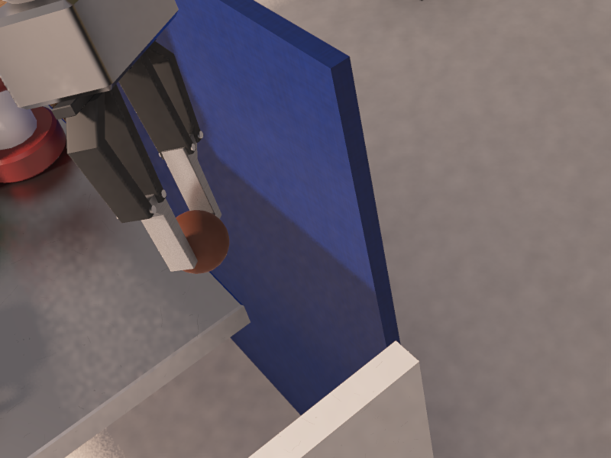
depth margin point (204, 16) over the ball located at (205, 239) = 30.6 cm.
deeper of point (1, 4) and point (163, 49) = Point (1, 4).
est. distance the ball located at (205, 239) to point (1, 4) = 182.4 cm.
